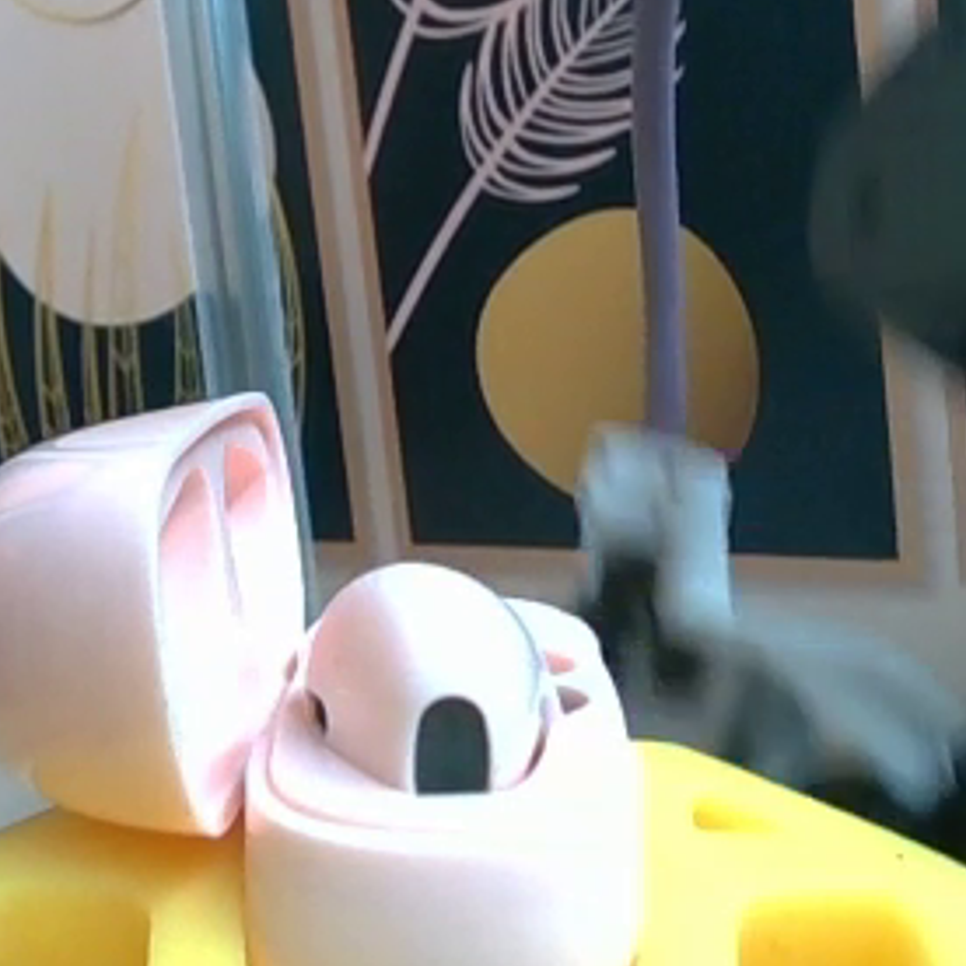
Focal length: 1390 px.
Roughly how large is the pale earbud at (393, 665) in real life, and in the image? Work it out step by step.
Actual size ≈ 1.4 cm
Opposite edges: (311, 631), (543, 730)
Size in pixels = √((543 - 311)² + (730 - 631)²) = 252 px
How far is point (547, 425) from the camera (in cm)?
84.8
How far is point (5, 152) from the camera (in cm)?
77.3
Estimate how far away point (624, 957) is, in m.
0.063
